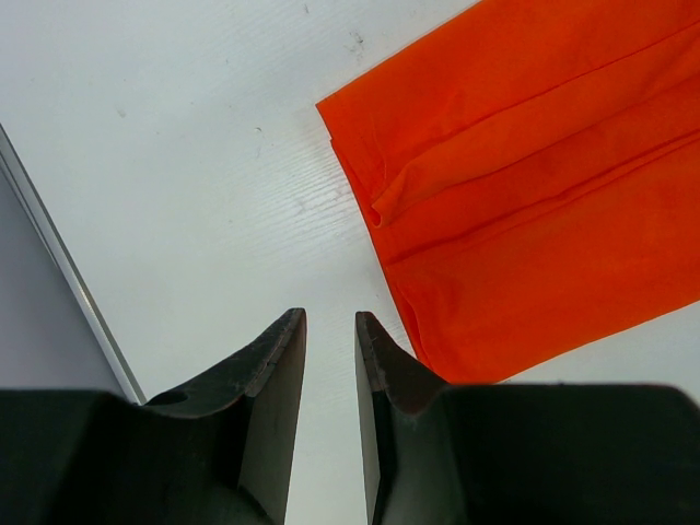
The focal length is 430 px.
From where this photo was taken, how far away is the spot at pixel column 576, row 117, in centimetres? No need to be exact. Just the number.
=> 27
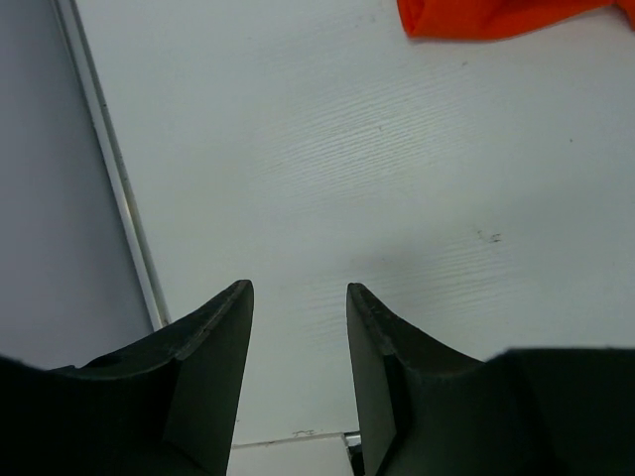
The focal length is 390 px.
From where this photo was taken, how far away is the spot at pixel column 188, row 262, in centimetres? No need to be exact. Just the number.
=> 35
